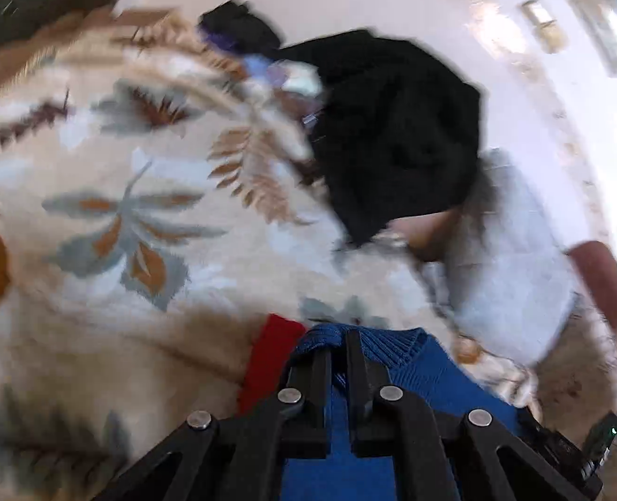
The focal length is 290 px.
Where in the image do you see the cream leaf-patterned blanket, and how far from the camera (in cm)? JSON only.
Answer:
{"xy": [123, 202], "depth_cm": 21.0}

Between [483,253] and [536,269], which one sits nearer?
[483,253]

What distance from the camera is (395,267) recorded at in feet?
1.537

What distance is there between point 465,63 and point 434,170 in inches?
16.57

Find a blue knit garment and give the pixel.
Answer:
(408, 362)

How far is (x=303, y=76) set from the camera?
50.8 centimetres

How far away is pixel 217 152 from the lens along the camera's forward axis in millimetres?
314

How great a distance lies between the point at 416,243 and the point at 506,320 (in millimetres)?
259

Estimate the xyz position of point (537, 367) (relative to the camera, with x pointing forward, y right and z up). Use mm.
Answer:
(632, 708, -360)

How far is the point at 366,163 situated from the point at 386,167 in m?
0.033

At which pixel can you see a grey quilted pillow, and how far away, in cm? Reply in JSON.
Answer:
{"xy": [507, 260], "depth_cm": 46.6}

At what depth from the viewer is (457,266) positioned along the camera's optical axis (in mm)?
476

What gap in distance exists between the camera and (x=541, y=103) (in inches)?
21.97

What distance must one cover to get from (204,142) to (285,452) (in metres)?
0.324

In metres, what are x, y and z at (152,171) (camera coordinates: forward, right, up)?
(0.245, -0.154, 0.078)

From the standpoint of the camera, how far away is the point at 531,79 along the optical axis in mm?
525

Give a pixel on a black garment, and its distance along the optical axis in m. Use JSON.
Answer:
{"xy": [395, 128], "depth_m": 0.435}

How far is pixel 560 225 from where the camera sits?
2.533 ft

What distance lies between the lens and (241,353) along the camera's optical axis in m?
0.207

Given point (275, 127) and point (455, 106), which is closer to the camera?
point (275, 127)

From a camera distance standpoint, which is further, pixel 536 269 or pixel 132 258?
pixel 536 269
